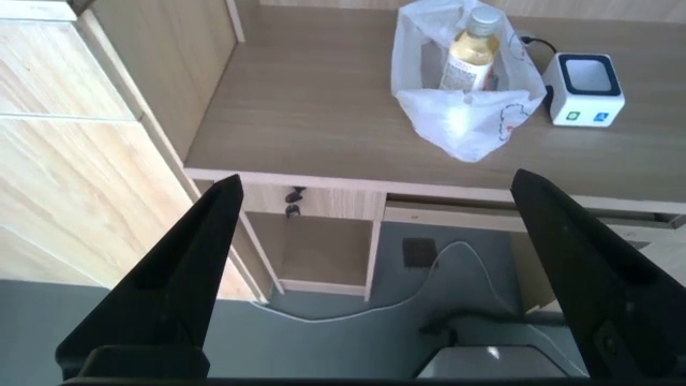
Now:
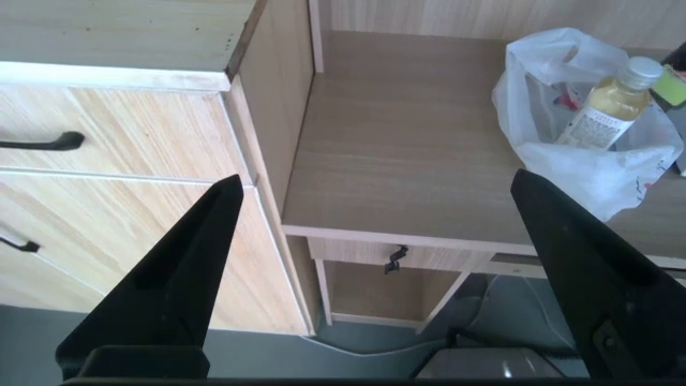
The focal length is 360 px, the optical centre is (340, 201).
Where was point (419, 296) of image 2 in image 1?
[365, 264]
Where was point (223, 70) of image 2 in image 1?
[66, 1]
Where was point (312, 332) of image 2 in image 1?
[262, 299]
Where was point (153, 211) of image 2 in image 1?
[63, 154]
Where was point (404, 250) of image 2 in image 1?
[298, 191]
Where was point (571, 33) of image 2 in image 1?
out of view
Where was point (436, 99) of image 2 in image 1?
[345, 62]
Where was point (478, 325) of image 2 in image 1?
[425, 292]
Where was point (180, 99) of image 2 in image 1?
[41, 30]
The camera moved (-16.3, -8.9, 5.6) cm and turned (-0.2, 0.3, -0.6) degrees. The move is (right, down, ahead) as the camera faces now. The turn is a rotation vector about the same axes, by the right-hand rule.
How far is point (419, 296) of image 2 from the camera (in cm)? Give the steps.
Match in image 1: (365, 264)
Lens distortion: small
With the camera's turn undone = (365, 264) rotated by (0.2, -0.3, 0.6) degrees = (362, 263)
Shift in x = 362 - 419 = -57 px
Pixels from centre = 362 - 340 = 22 px
Depth = (focal length * move right - pixels from centre * move ahead) / shift = (360 * (-16.3) - 22 * 5.6) / (-57) = (-5868 - 123.2) / (-57) = -5991.2 / (-57) = 105.1 cm
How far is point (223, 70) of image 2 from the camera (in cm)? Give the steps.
Match in image 1: (66, 1)
Lens distortion: small
With the camera's turn undone = (66, 1) rotated by (0.2, -0.3, 0.6) degrees = (65, -4)
Shift in x = 65 - 223 = -158 px
Pixels from centre = 65 - 340 = -275 px
Depth = (focal length * move right - pixels from centre * move ahead) / shift = (360 * (-16.3) - (-275) * 5.6) / (-158) = (-5868 - (-1540)) / (-158) = -4328 / (-158) = 27.4 cm
